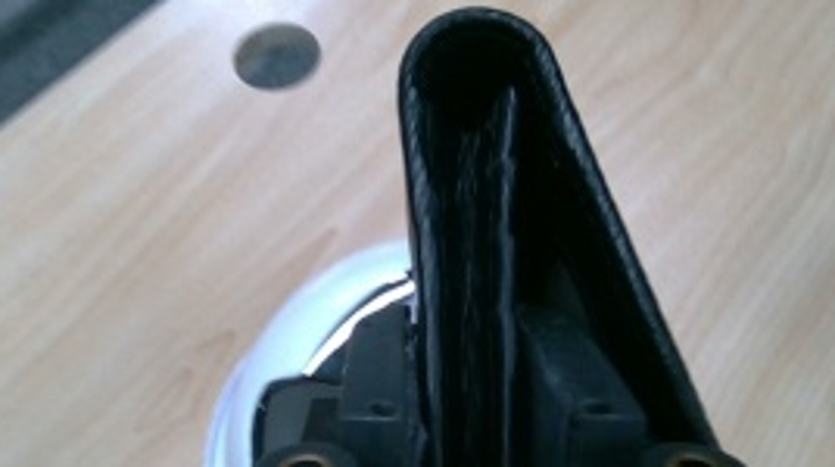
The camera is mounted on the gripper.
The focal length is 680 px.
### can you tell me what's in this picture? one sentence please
a black folded item that looks like leather is seen end-on between black gripper jaws, above a light wood-look surface with a rounded white object partly visible below.

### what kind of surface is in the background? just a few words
a light wood-grain tabletop

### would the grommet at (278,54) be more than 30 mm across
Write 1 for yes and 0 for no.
1

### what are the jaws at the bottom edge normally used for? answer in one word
gripping

